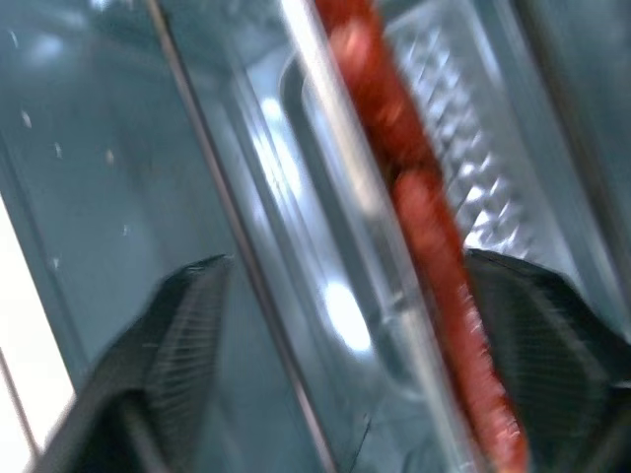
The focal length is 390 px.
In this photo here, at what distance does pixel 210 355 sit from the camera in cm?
8.0

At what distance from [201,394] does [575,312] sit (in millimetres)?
69

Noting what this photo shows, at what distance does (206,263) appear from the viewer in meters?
0.093

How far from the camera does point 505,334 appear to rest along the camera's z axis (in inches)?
3.21

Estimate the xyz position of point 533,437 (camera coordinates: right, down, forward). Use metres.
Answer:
(0.042, 0.038, 0.073)

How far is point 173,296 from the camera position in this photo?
73mm

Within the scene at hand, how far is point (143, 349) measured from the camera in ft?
0.199

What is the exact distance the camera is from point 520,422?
0.077 m

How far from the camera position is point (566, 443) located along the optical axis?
0.065m

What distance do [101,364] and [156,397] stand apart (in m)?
0.011

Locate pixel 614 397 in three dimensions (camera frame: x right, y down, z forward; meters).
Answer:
(0.044, 0.023, 0.056)

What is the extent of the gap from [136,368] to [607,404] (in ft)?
0.230

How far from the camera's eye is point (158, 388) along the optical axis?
5.9 centimetres

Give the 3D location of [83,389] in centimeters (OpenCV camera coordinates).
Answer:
(-3.5, 2.4, 5.9)

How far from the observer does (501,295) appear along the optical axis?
8.3cm
